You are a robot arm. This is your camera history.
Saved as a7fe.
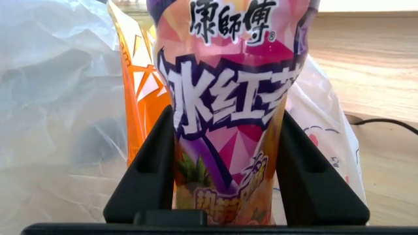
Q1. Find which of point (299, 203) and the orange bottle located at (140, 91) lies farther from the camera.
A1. the orange bottle located at (140, 91)

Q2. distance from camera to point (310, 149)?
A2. about 3.6 in

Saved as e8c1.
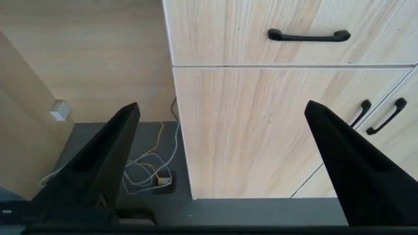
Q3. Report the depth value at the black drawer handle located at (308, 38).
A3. about 13.4 in

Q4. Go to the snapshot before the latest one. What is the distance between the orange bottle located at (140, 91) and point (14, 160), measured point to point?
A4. about 5.1 in

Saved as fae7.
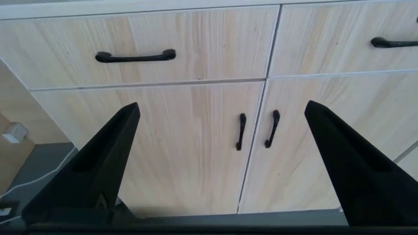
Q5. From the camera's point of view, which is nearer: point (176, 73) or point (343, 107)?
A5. point (176, 73)

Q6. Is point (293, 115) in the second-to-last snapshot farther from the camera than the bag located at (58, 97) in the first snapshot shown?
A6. yes

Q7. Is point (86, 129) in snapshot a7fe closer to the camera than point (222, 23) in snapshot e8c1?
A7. yes

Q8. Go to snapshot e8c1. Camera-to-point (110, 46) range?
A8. about 37.1 in

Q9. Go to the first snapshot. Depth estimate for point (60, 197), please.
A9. about 7.4 in

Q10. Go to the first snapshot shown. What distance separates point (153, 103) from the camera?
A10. about 5.9 in

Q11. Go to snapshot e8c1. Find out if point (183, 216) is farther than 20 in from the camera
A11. yes

